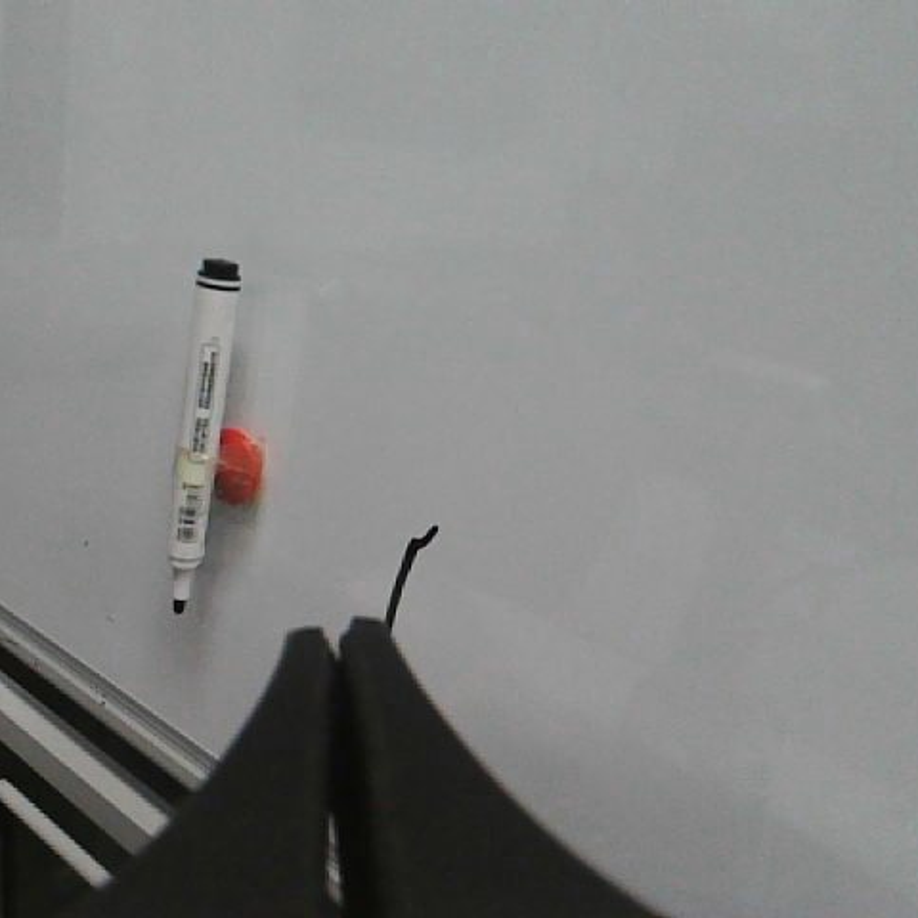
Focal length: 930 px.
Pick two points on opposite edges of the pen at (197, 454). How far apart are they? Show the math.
Real size ≈ 13.6 cm
Opposite edges: (179, 613), (221, 260)
Apparent size = √((221 - 179)² + (613 - 260)²) = 355 px
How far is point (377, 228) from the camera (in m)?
0.302
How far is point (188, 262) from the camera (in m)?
0.360
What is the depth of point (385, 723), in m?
0.087
